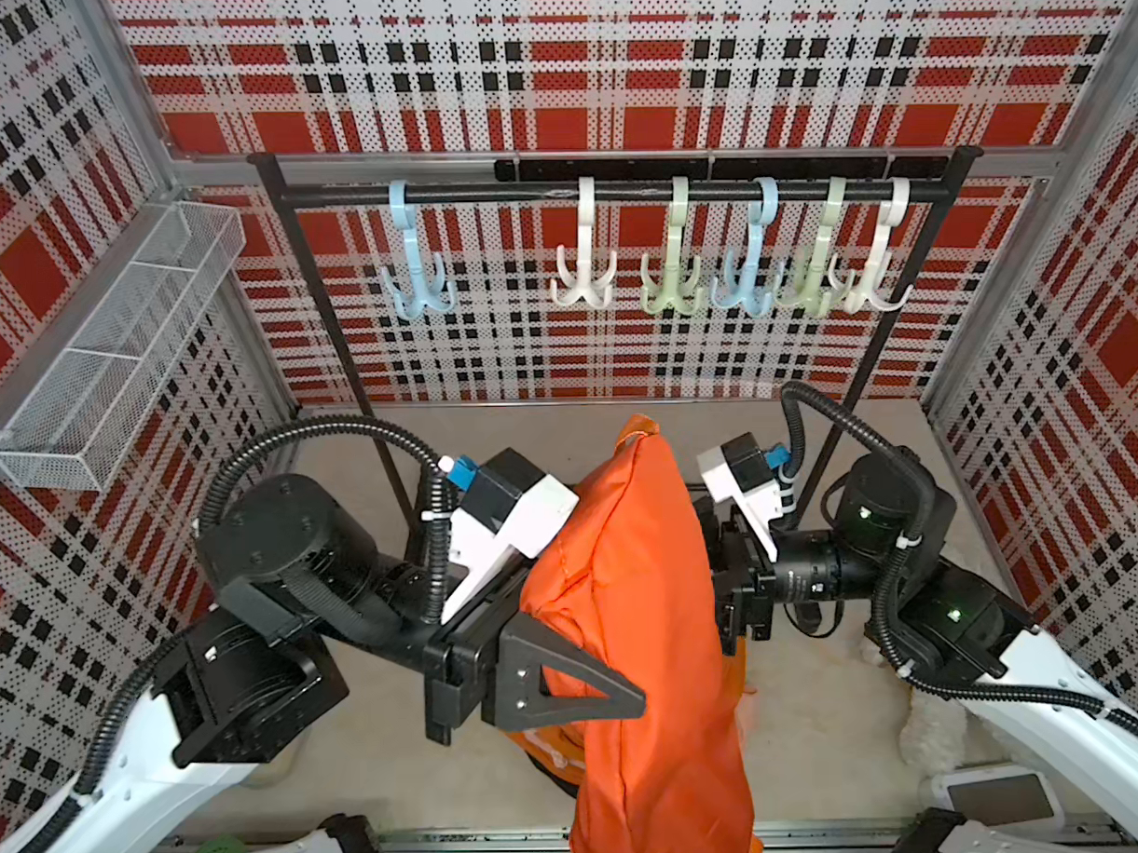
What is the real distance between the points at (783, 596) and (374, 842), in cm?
48.1
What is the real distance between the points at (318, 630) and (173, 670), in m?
0.080
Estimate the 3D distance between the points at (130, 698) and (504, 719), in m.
0.215
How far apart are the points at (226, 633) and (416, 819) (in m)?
0.536
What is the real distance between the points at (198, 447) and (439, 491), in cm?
83.1
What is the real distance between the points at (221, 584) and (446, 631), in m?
0.107
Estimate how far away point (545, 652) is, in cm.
34.3
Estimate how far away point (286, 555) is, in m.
0.319
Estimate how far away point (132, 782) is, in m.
0.369
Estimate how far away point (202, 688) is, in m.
0.374
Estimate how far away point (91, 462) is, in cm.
62.8
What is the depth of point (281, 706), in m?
0.366
